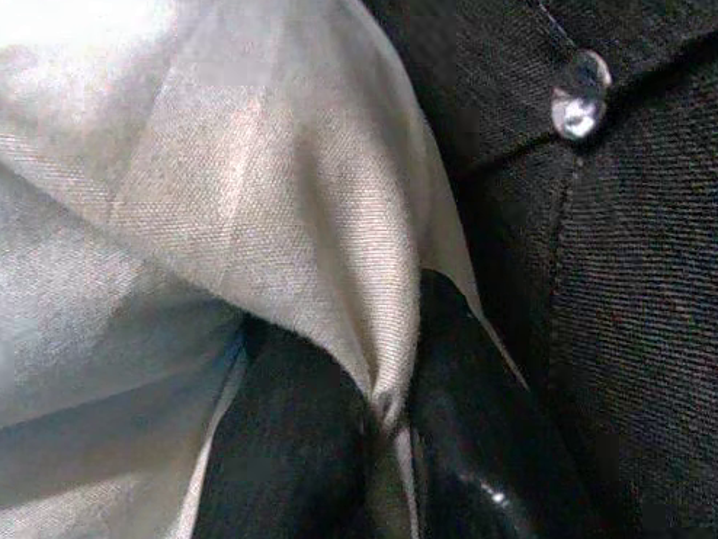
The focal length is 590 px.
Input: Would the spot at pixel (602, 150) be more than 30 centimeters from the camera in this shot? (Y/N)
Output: N
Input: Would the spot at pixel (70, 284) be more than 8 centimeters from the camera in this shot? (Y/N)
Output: N
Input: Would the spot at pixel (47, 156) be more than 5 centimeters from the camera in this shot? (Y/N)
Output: Y
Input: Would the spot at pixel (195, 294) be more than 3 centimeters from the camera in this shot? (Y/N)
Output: Y
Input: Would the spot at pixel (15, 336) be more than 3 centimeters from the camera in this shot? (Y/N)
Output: Y
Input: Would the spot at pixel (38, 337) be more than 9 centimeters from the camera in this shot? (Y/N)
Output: N
